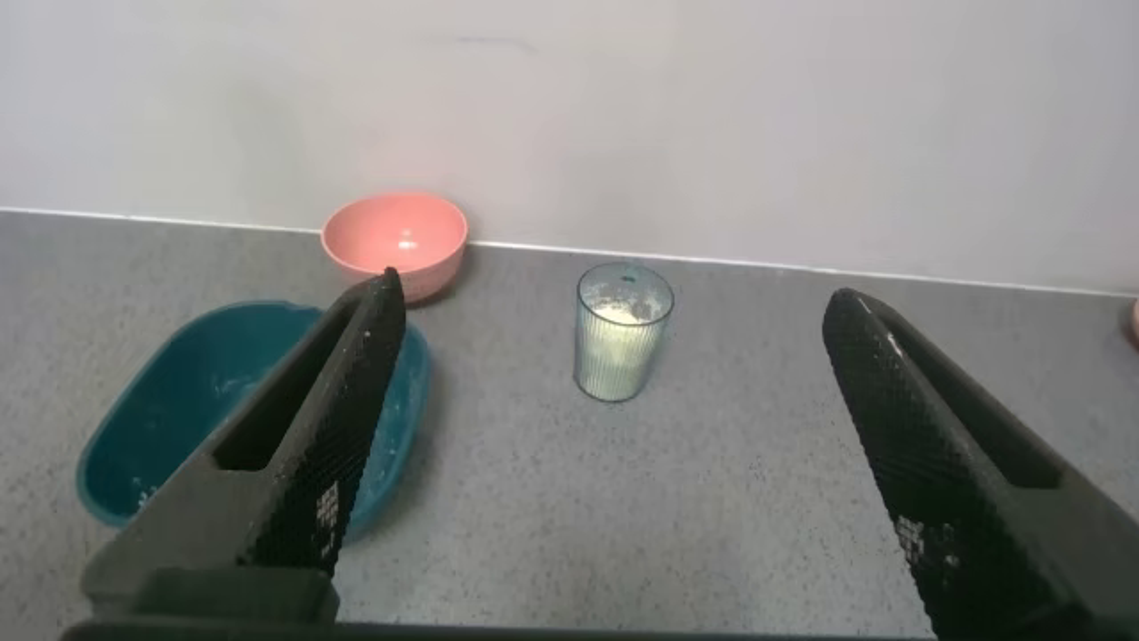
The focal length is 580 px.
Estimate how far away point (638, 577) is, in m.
0.426
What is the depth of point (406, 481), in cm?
47.0
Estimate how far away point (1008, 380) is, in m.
0.611
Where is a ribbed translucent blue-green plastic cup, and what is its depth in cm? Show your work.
Position in the image: (623, 291)
Opposite edges: (622, 400), (626, 265)
Size in pixels = sqrt((626 - 622)^2 + (400 - 265)^2) = 135 px
True size ≈ 12.5 cm
Distance from the camera = focal length * true size / size in pixels = 580 * 12.5 / 135 = 53.7 cm
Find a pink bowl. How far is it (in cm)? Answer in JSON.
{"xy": [397, 230], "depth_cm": 65.1}
